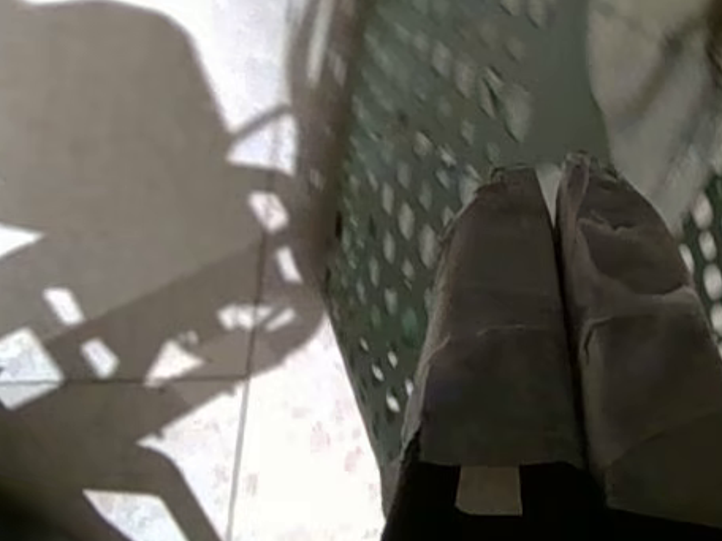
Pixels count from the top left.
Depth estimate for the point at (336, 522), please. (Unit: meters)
It's about 0.759m away.
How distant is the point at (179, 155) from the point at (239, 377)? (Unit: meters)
~0.157m
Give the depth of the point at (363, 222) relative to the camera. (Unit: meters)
Somewhere near 0.551m.
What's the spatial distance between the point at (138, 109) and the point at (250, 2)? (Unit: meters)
Around 0.090m, point to point.
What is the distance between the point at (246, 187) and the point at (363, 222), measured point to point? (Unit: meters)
Looks like 0.113m.
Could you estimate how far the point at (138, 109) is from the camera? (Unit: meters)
Close to 0.597m.
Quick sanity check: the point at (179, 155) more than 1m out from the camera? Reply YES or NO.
NO.
